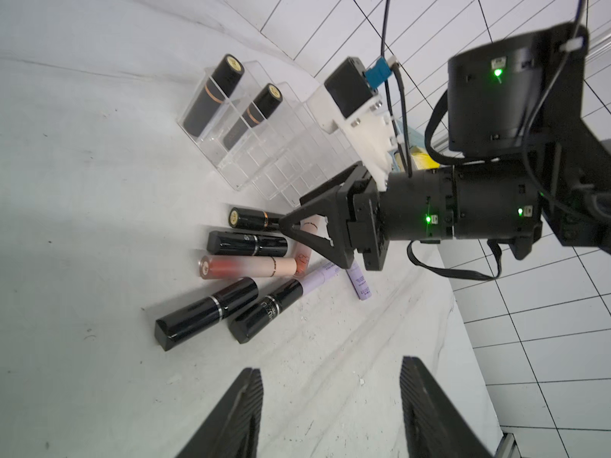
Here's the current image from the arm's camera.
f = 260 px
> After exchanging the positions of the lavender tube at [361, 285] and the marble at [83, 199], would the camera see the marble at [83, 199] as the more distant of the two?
Yes.
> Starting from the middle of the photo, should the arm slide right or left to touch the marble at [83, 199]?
Left.
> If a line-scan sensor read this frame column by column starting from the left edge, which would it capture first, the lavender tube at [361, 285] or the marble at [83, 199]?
The marble.
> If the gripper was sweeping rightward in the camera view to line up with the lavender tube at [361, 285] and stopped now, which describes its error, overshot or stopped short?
Stopped short.
